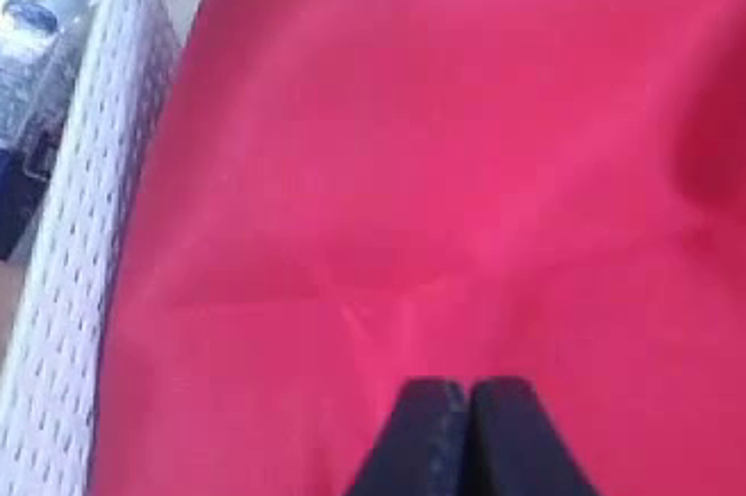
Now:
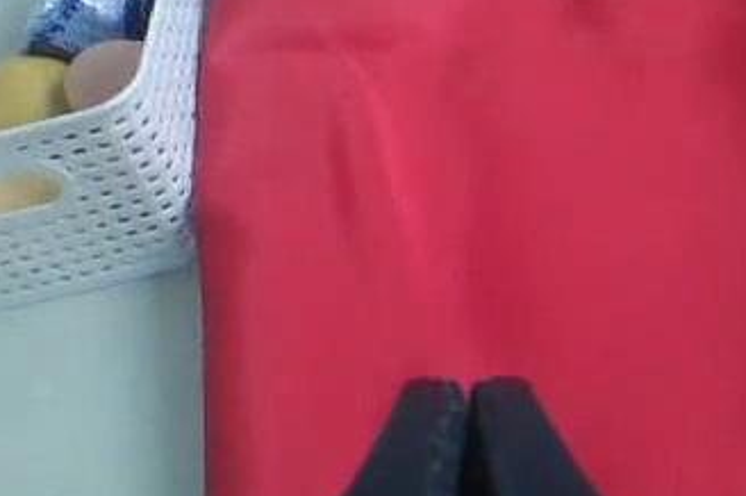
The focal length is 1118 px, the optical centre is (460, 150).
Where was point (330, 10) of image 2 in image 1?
[322, 227]
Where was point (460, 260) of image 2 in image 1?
out of view
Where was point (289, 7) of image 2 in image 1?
[257, 223]
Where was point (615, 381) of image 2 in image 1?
out of view
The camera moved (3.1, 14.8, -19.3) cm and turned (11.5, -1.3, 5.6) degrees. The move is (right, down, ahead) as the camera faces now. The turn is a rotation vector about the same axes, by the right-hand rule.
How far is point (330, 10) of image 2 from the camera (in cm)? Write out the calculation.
In image 1: (322, 227)
Lens distortion: small
Without the rotation = (322, 227) rotated by (-11.5, 1.3, -5.6) degrees = (363, 470)
Shift in y = 470 - 10 = 460 px
Pixels from centre = 470 - 150 = 320 px
Depth = (focal length · move down - pixels from centre · move ahead) / shift = (1118 · 14.8 - 320 · (-19.3)) / 460 = (16546.4 - (-6176)) / 460 = 22722.4 / 460 = 49.4 cm
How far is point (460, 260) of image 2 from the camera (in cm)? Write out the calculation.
In image 1: out of view, so can't triangulate
Estimated depth ≈ 40.4 cm
